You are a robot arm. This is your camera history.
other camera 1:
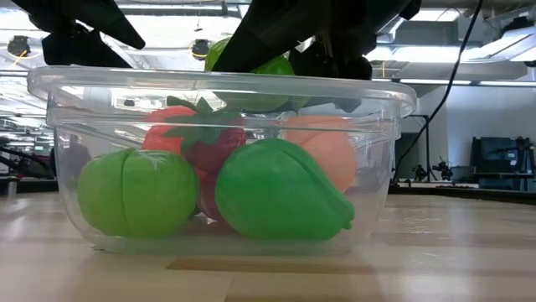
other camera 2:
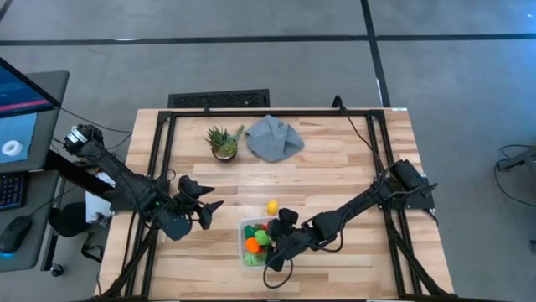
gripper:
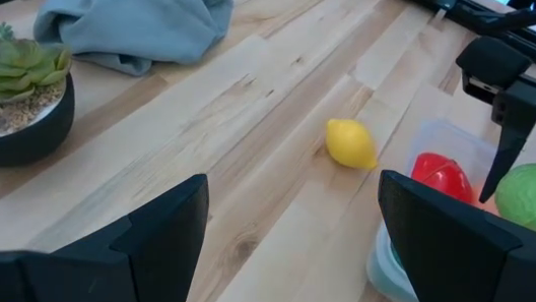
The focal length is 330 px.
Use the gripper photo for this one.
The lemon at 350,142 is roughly 4.9 cm across.
